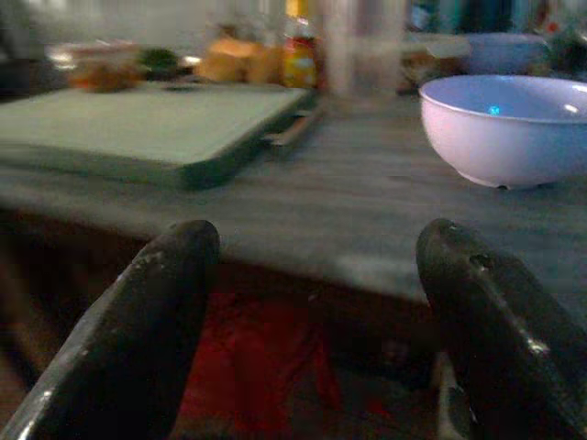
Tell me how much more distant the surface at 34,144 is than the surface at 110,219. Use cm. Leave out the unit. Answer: 6.5
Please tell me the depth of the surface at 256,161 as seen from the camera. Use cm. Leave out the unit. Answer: 32.8
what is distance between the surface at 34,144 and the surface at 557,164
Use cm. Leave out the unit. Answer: 41.0
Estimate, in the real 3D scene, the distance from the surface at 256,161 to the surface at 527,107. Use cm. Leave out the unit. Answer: 23.5
